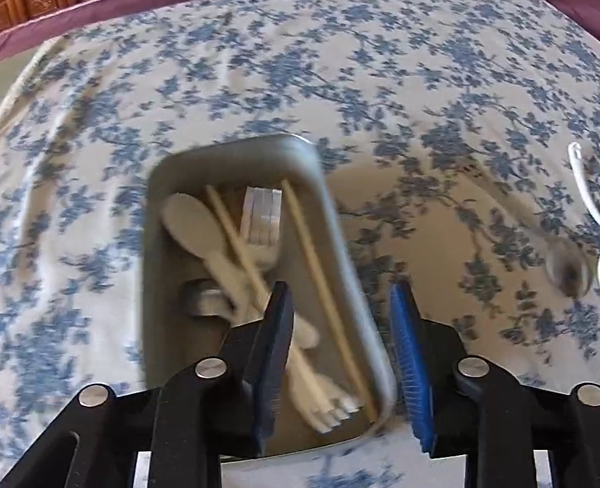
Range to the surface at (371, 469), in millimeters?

It's 200 mm away.

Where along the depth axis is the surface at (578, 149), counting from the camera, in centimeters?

The surface at (578, 149) sits about 32.4 cm away.

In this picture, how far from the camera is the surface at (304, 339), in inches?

That's 9.1 in.

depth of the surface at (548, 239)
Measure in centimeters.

Its depth is about 27.4 cm.

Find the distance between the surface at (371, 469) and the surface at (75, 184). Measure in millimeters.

My estimate is 347 mm.

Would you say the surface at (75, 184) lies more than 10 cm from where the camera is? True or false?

true

